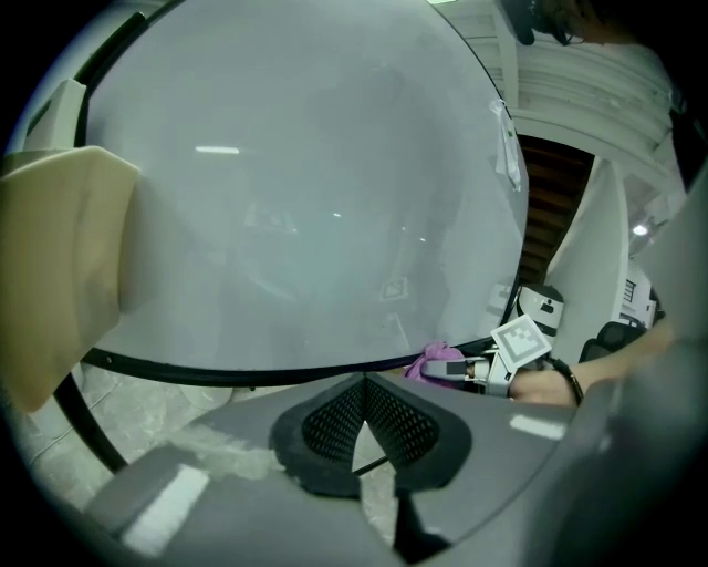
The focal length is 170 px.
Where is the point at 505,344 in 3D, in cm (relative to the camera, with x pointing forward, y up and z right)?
(17.7, -7.5, 19.4)

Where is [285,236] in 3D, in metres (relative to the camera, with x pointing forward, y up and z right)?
(0.168, 0.056, -0.079)

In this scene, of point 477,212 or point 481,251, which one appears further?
point 481,251

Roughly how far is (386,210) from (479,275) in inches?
13.77

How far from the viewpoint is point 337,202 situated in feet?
0.59

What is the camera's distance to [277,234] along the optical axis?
0.16m

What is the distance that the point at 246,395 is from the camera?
32.43 inches

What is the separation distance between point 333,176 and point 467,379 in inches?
12.59

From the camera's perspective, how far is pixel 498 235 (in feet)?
1.29

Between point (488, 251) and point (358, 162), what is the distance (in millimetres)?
415

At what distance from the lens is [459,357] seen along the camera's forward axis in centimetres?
26.7

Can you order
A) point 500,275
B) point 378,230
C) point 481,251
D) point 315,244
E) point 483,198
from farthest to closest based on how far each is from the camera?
point 500,275 → point 481,251 → point 483,198 → point 378,230 → point 315,244

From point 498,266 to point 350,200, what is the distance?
1.742 feet

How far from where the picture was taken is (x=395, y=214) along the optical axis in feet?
0.72

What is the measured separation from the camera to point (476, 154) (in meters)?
0.25

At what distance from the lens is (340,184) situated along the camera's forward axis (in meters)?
0.17

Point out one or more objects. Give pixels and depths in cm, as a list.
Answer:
- cloth [438,350]: 27.6 cm

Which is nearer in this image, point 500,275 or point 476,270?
point 476,270
